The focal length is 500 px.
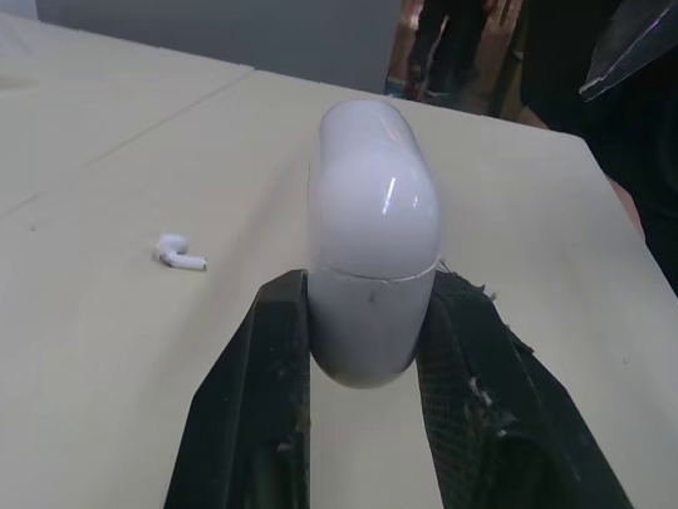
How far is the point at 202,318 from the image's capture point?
8.65 inches

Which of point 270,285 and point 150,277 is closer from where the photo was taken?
point 270,285

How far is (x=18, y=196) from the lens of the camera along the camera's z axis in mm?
276

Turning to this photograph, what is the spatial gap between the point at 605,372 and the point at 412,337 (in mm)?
203

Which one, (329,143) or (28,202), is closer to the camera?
(329,143)

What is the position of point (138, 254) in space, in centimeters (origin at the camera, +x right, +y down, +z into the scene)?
(-10.4, 0.0, 25.0)

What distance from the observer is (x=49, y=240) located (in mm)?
246

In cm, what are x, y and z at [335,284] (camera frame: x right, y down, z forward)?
(-0.1, 0.5, 7.4)

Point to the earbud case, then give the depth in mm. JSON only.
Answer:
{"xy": [373, 273], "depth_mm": 71}

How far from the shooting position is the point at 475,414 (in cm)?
6.3

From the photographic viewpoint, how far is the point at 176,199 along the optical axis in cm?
30.4

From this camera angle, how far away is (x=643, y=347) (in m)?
0.263

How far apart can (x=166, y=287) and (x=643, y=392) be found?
0.756ft

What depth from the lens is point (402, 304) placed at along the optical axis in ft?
0.245

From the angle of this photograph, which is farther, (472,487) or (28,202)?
(28,202)

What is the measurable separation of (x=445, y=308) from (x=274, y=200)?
258 millimetres

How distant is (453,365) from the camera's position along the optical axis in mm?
68

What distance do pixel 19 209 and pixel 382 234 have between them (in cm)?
27.1
